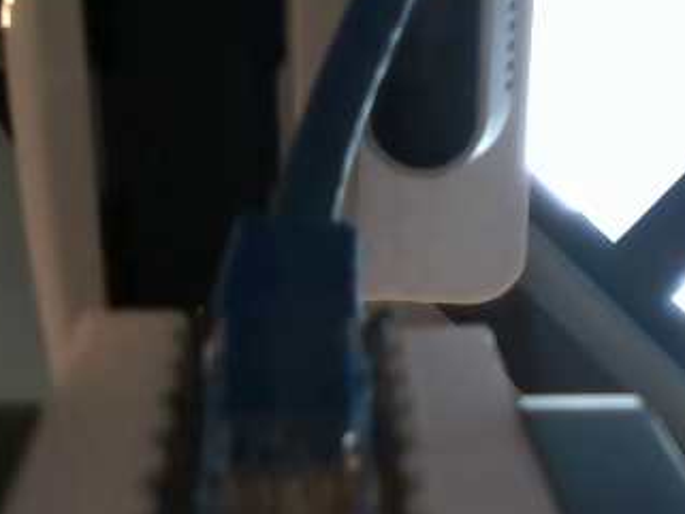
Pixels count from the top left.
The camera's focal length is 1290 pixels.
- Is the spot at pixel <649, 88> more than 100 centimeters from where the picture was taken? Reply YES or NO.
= YES.
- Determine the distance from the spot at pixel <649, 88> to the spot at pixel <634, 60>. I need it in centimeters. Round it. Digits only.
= 7
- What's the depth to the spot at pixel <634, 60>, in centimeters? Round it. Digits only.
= 257
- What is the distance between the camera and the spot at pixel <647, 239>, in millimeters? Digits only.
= 2575
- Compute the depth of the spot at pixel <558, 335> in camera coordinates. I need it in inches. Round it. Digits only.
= 99
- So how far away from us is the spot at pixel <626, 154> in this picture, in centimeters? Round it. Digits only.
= 263
